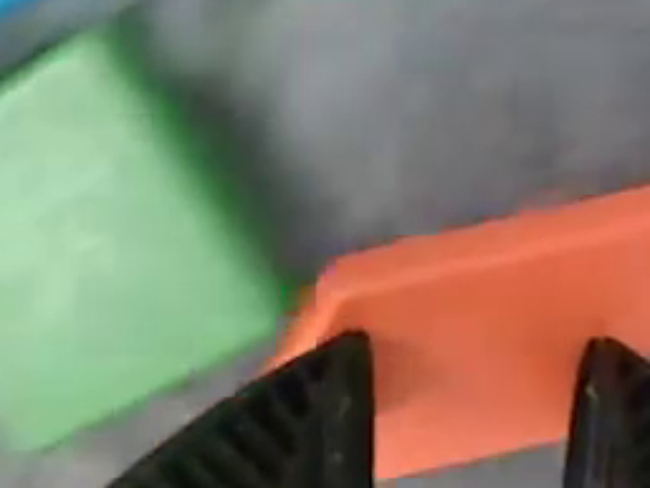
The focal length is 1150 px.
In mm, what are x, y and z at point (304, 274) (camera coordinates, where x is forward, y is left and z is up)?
(126, 2, -3)

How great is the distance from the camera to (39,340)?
0.12 meters

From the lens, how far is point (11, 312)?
12.1cm

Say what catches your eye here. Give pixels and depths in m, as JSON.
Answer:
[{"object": "green square", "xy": [46, 236], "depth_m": 0.117}, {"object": "orange parallelogram", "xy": [539, 297], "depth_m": 0.112}]

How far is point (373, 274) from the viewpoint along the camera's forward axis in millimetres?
114

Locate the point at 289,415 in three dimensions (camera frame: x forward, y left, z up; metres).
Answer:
(0.109, 0.003, -0.016)

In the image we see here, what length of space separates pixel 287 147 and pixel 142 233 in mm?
17

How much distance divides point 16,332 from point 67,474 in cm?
2.4

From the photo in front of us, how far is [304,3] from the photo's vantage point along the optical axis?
114 mm

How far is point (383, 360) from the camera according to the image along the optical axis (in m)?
0.12

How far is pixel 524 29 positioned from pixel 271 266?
0.117ft

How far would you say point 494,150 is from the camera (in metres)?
0.12

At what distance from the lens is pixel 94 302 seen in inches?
4.70

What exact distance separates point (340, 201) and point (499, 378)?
2.5 centimetres

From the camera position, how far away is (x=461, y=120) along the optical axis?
0.385 feet
